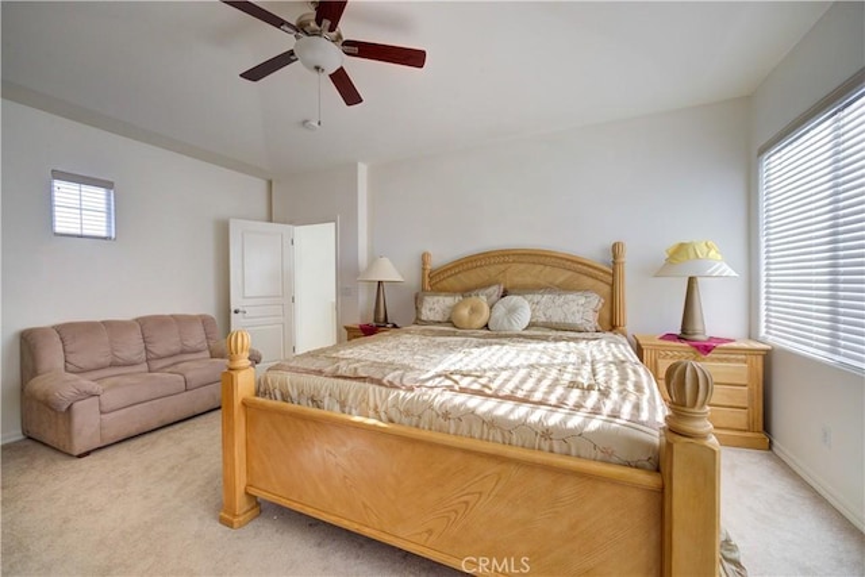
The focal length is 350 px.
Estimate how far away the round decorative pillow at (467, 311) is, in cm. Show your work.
Opposite edges: (450, 313), (490, 313)
Physical span ~ 35.4 cm
Span in the image = 490 - 450 = 40 px
Distance = focal length * physical span / span in the image = 350 * 35.4 / 40 = 309.8 cm
